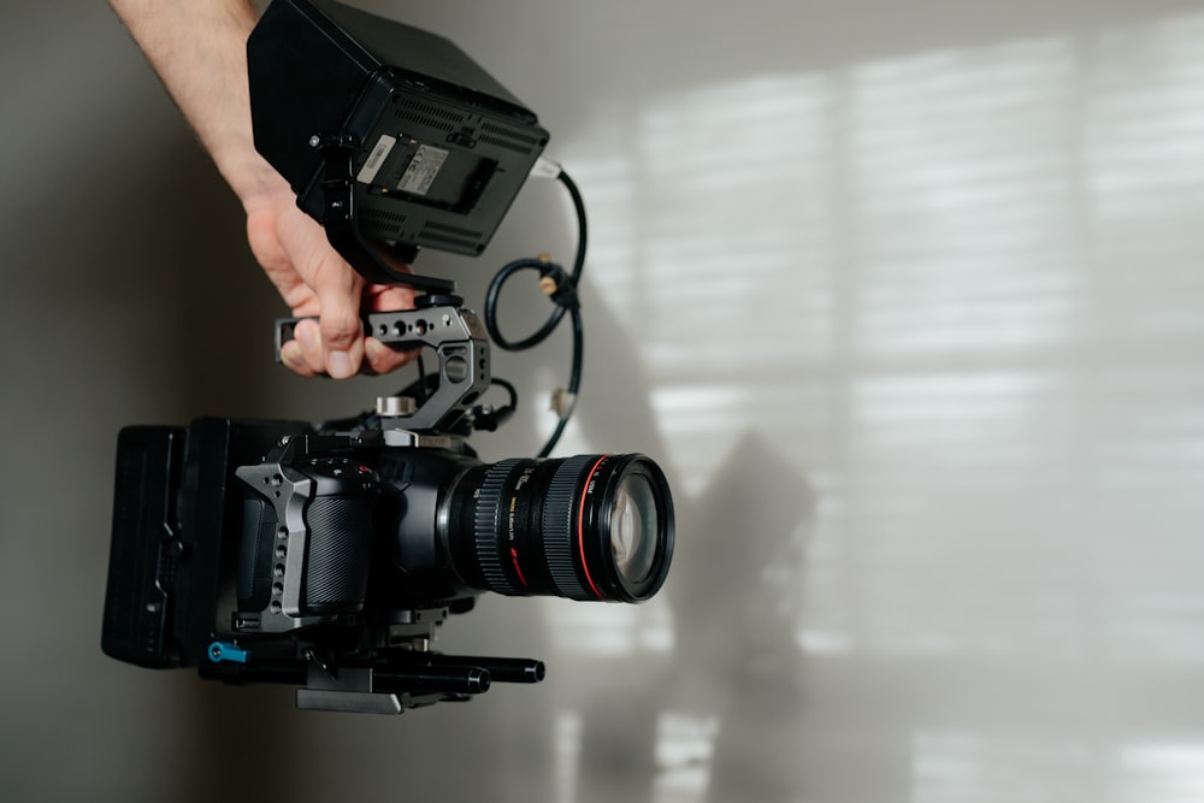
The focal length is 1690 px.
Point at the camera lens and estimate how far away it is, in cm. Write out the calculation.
Position in the image: (564, 526)
Edges: (446, 526), (672, 529)
Apparent span = √((672 - 446)² + (529 - 526)²) = 226 px
Real span ≈ 13.1 cm
Distance = focal length × real span / apparent span = 1690 × 13.1 / 226 = 98.0 cm
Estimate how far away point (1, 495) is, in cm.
148.8
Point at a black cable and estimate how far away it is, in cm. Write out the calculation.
Position in the image: (558, 312)
Edges: (541, 456), (562, 170)
Apparent span = √((562 - 541)² + (456 - 170)²) = 287 px
Real span ≈ 20.9 cm
Distance = focal length × real span / apparent span = 1690 × 20.9 / 287 = 123.1 cm
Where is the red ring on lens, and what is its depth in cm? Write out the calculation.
Position in the image: (583, 526)
Edges: (594, 595), (598, 458)
Apparent span = √((598 - 594)² + (595 - 458)²) = 137 px
Real span ≈ 7.7 cm
Distance = focal length × real span / apparent span = 1690 × 7.7 / 137 = 95.0 cm
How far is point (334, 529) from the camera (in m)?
0.95
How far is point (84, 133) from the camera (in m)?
1.54
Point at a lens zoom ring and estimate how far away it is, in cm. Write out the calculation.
Position in the image: (565, 526)
Edges: (562, 595), (568, 458)
Apparent span = √((568 - 562)² + (595 - 458)²) = 137 px
Real span ≈ 7.8 cm
Distance = focal length × real span / apparent span = 1690 × 7.8 / 137 = 96.2 cm
